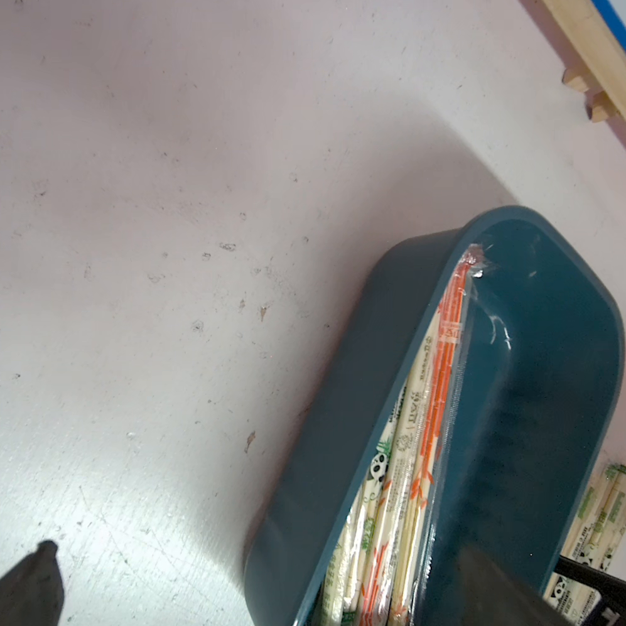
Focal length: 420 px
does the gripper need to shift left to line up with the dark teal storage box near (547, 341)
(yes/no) no
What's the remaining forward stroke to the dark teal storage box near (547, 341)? 0.17 metres
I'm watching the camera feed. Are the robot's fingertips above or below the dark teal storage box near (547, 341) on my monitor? below
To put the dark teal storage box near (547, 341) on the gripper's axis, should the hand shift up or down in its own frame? down
